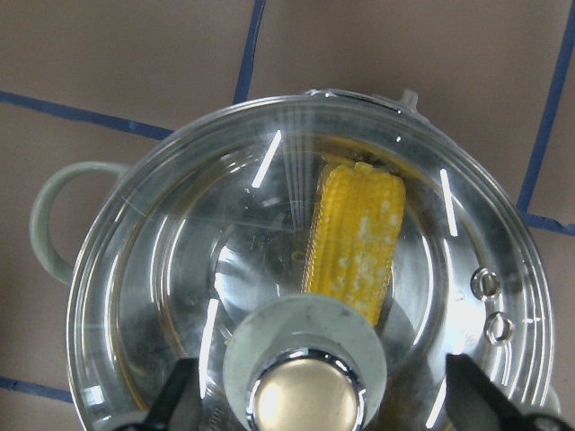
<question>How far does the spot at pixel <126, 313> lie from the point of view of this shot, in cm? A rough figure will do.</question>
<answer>~23 centimeters</answer>
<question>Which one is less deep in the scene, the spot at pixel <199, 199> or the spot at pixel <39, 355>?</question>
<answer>The spot at pixel <199, 199></answer>
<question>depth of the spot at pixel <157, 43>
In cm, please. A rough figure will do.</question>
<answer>~32 centimeters</answer>
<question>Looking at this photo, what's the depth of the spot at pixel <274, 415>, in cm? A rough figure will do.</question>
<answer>~15 centimeters</answer>
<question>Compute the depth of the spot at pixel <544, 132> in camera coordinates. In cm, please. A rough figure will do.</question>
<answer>~33 centimeters</answer>
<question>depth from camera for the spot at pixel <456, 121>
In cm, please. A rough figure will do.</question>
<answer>~33 centimeters</answer>
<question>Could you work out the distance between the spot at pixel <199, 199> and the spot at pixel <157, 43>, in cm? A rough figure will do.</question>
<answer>~14 centimeters</answer>
